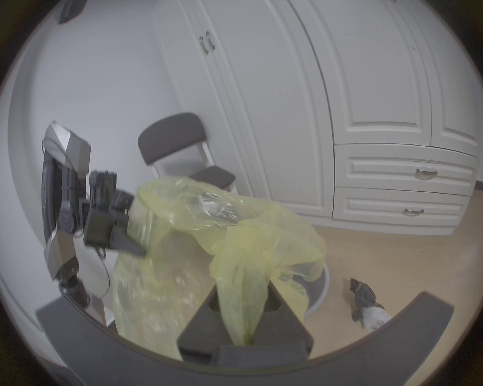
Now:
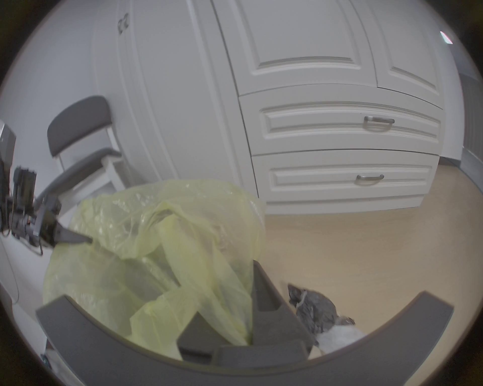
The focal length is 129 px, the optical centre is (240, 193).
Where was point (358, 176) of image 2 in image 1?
[405, 209]
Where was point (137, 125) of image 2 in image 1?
[236, 147]
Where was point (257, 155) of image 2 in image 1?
[339, 187]
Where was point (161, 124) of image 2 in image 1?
[262, 151]
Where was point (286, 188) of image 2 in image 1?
[355, 211]
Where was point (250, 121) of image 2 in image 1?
[339, 164]
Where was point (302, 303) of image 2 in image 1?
[359, 289]
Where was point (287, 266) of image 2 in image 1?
[347, 268]
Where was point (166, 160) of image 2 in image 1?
[260, 178]
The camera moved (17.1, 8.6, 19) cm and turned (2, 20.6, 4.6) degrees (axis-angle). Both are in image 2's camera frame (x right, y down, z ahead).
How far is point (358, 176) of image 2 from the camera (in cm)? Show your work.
Match in image 1: (405, 209)
Lens distortion: too large to triangulate
Depth ≈ 33.3 cm
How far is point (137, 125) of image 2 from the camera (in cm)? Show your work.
Match in image 1: (236, 147)
Lens distortion: too large to triangulate
Depth ≈ 42.9 cm
